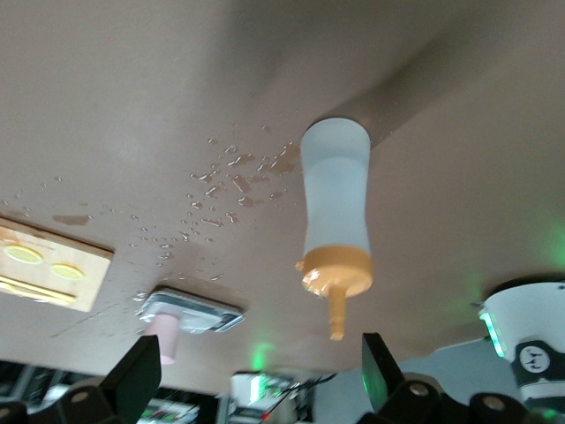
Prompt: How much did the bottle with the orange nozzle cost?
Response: I can't tell its price from the photo.

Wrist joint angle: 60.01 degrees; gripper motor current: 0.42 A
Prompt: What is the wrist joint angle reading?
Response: The wrist joint angle reads 60.01 degrees.

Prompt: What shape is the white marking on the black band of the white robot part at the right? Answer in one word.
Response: Circle

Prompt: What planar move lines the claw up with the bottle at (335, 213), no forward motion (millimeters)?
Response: 54 mm right and 46 mm up

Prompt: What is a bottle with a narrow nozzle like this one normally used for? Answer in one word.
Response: Dispensing

